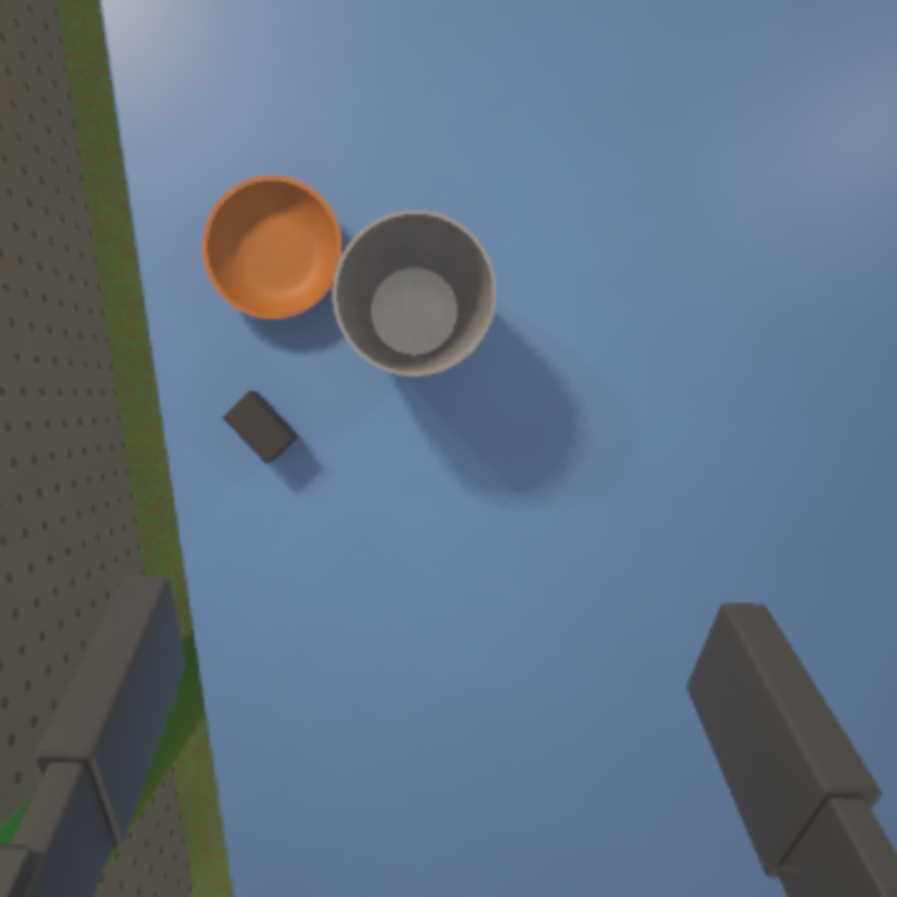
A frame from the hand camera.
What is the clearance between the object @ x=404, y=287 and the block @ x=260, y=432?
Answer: Roughly 6.6 cm
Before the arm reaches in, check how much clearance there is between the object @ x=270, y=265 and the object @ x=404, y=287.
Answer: Roughly 1.4 cm
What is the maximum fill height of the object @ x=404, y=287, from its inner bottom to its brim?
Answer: Roughly 6.7 cm
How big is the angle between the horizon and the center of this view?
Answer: Roughly 85 degrees
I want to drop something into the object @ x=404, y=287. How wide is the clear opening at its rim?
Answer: Roughly 7.8 cm
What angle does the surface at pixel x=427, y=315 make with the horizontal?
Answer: Roughly 0 degrees
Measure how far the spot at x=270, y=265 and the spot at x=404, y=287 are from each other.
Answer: Roughly 8.2 cm
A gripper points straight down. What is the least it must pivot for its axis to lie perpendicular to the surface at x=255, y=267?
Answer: Roughly 2 degrees
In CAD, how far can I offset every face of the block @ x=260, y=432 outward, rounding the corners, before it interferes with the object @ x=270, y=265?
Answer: Roughly 4.2 cm
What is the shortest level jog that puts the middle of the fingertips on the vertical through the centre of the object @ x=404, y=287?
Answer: Roughly 9.4 cm
